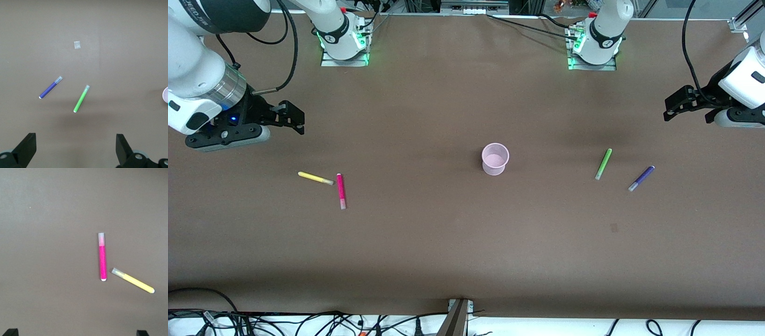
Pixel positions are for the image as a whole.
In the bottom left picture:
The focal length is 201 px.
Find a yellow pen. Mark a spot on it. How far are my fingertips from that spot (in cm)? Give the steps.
Where the fingertips would meet: at (79, 335), depth: about 16.4 cm
Yellow pen: at (133, 280), depth: about 55.9 cm
Ahead = object depth - fingertip depth = 55.9 - 16.4 = 39.5 cm
Right of the fingertips: about 12.5 cm
Down from the fingertips: about -0.8 cm
Total distance = sqrt(ahead^2 + right^2 + down^2) = sqrt(39.5^2 + 12.5^2 + (-0.8)^2) = 41.4 cm
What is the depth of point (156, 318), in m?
0.579
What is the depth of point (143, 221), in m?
0.546
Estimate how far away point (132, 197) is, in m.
0.538
